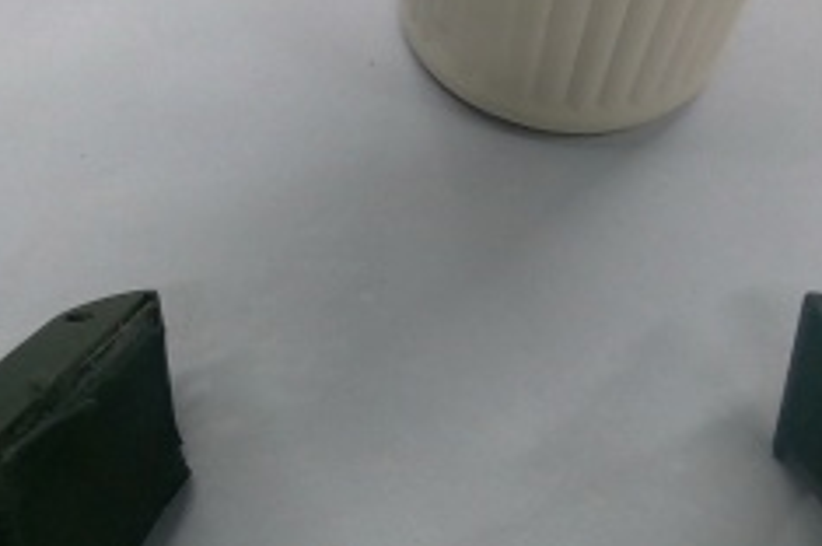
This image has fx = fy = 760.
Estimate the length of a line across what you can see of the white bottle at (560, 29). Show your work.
Real size ≈ 5.1 cm
Opposite edges: (407, 29), (729, 29)
Apparent size = 729 − 407 = 322 px
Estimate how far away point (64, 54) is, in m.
0.130
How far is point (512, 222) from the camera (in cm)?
11.9
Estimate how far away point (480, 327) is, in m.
0.111
